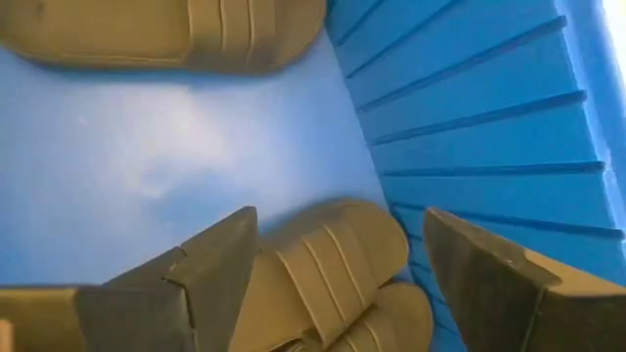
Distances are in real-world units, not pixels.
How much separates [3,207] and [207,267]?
25.5 cm

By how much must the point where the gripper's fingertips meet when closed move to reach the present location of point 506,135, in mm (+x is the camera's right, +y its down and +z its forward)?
(94, -40, 59)

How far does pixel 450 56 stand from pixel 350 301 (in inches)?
7.17

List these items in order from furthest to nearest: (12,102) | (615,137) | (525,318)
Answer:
1. (12,102)
2. (615,137)
3. (525,318)

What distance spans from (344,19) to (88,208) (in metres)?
0.253

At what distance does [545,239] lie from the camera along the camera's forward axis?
0.558ft

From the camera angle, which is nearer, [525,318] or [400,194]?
[525,318]

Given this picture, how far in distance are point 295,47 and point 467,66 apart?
0.485 ft

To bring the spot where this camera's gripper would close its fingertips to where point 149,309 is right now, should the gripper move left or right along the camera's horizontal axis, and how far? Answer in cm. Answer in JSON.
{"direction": "left", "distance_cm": 3.6}

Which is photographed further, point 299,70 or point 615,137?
point 299,70

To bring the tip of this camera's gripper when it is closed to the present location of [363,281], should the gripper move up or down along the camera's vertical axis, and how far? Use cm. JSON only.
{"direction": "down", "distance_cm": 6.6}

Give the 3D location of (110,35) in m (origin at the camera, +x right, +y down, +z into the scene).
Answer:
(-0.144, -0.100, 0.224)

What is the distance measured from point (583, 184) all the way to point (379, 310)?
171 mm

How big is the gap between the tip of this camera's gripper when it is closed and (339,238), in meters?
0.141

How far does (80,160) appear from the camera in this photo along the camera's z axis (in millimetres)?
240

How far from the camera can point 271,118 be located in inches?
11.12

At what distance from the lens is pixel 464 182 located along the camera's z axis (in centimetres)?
21.0

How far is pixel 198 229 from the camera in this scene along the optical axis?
264 millimetres

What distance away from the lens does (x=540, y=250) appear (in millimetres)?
174

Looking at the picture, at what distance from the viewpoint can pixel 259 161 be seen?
0.917ft

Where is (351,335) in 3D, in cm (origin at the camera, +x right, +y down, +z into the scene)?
(3.0, 12.2, 23.8)

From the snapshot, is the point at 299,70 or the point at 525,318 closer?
the point at 525,318

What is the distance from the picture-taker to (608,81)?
12.2cm

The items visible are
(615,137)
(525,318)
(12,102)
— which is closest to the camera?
(525,318)

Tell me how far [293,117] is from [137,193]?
145 millimetres

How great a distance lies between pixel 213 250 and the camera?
2.90 inches

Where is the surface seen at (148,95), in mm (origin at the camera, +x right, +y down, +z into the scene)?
(-132, -64, 254)
